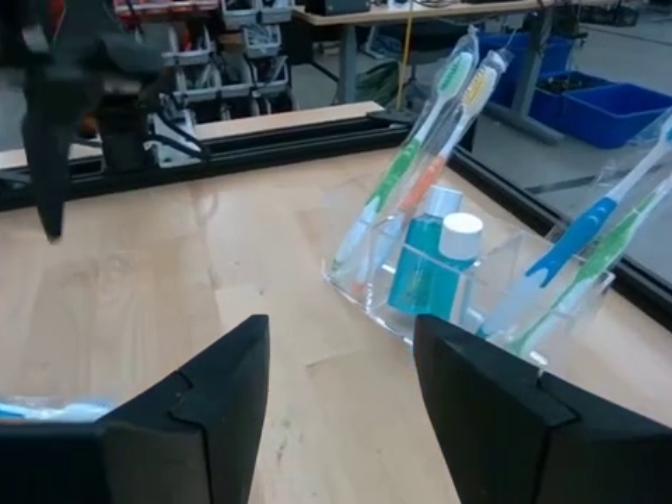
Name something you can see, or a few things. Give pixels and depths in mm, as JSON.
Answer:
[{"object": "cup", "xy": [472, 280], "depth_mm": 282}]

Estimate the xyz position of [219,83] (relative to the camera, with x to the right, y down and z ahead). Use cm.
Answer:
(-52.5, -75.3, 198.0)

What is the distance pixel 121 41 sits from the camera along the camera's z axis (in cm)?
22.2

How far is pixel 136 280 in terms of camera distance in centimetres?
37.1

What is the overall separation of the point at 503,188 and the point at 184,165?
0.350 meters

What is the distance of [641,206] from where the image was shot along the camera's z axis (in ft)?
0.766

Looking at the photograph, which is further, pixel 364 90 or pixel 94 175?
pixel 364 90

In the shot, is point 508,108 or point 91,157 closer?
point 91,157

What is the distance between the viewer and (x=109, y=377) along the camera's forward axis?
0.946 ft

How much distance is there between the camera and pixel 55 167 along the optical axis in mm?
208

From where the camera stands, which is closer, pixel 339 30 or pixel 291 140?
pixel 291 140

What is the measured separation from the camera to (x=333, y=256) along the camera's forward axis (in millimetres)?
403

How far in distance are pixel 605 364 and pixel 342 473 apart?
0.631 ft

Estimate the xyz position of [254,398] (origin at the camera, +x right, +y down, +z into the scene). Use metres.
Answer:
(-0.016, 0.028, 0.084)

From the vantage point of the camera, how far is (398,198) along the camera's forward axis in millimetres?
328

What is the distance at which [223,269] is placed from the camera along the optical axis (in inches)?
15.20

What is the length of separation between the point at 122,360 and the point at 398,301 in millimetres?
197

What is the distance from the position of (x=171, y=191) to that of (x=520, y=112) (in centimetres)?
287.6
